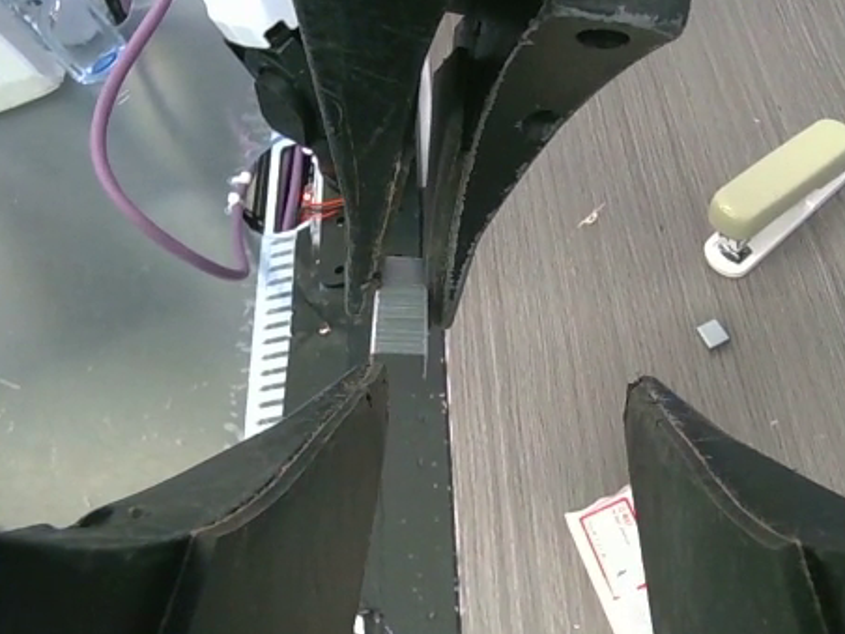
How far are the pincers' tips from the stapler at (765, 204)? ~274 mm
